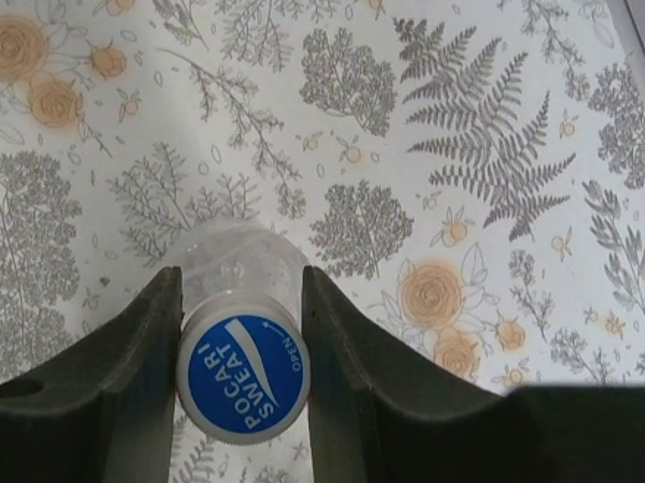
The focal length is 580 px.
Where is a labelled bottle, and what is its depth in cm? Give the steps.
Pixel: (244, 376)
Edges: (182, 332), (298, 330)
Span in pixels = sqrt((298 - 182)^2 + (332 - 330)^2) = 116 px
Real span ≈ 2.5 cm
Depth = focal length * real span / span in pixels = 580 * 2.5 / 116 = 12.5 cm
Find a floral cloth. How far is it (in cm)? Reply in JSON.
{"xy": [100, 52], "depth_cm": 33.7}
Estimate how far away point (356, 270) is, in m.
0.349
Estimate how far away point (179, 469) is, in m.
0.333
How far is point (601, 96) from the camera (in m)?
0.372
